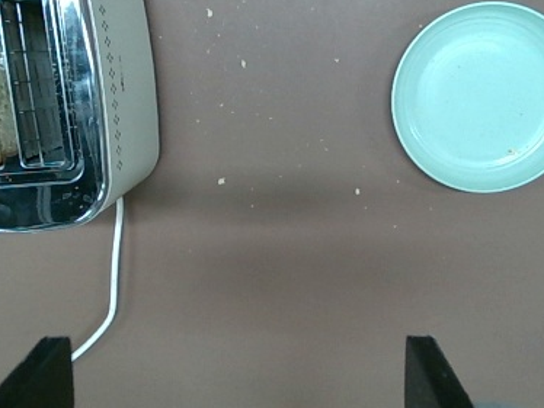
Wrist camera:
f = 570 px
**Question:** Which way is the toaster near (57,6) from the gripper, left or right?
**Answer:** It's left for the toaster near (57,6).

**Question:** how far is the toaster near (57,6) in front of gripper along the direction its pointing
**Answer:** Roughly 28.0 cm.

